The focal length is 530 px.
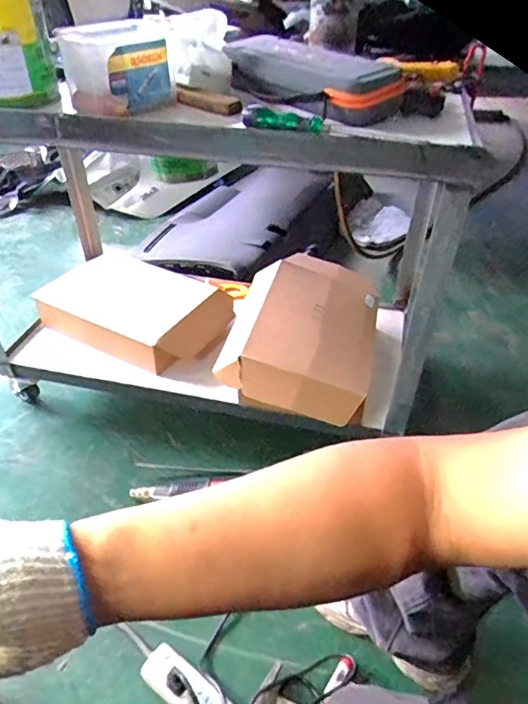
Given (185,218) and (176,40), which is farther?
(185,218)

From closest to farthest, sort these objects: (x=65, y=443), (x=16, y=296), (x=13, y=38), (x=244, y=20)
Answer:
(x=13, y=38)
(x=65, y=443)
(x=16, y=296)
(x=244, y=20)

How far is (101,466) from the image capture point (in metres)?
1.143

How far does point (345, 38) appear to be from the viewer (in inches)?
57.04

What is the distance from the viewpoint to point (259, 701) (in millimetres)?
760

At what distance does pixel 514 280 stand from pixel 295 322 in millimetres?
900

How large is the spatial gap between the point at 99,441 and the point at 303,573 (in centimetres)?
93.9

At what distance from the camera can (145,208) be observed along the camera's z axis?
2004 millimetres

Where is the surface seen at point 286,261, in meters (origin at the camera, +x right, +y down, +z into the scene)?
(0.051, -0.208, 1.215)

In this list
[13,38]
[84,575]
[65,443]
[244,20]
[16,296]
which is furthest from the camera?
[244,20]

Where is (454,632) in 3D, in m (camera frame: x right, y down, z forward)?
(0.258, 0.379, 0.713)

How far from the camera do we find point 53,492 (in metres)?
1.109

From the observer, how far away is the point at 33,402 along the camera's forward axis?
126.1cm

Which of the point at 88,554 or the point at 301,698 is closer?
the point at 88,554

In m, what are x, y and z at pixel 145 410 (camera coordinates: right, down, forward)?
(-0.260, 0.128, 1.155)

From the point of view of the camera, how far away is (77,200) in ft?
4.522

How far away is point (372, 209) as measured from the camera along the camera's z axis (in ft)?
6.590

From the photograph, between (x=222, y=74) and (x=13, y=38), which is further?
(x=222, y=74)

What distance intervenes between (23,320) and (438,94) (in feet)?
4.087

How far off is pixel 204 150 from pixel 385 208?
138.0 centimetres

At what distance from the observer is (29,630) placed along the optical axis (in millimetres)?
275

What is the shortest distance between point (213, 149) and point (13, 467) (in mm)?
812

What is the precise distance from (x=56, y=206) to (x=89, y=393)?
115.8 cm
